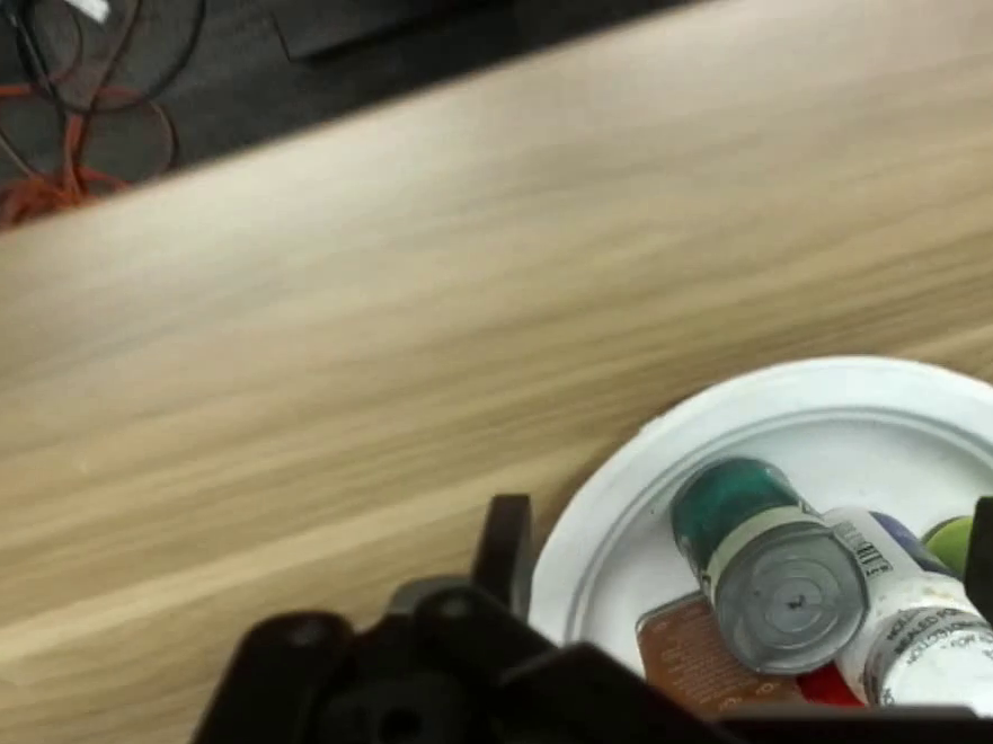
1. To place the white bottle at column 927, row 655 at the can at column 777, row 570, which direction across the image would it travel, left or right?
left
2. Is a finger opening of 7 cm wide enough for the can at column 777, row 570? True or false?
true
